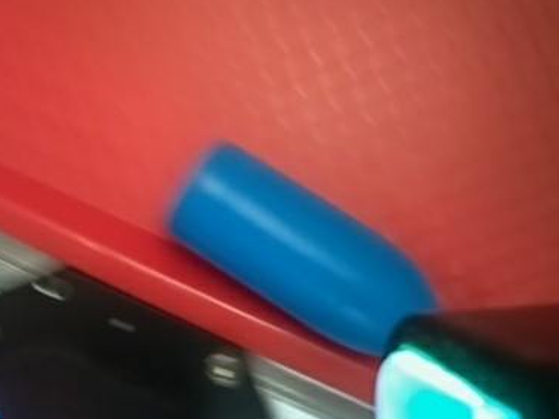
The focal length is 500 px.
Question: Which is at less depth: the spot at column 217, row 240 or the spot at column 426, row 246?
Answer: the spot at column 217, row 240

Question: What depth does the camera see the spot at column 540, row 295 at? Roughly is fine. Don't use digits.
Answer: seventeen centimetres

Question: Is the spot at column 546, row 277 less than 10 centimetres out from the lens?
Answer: no

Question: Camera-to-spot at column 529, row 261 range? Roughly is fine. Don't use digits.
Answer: seventeen centimetres

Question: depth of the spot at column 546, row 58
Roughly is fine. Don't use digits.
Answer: seventeen centimetres

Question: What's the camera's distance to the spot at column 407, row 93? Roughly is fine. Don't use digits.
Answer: seventeen centimetres

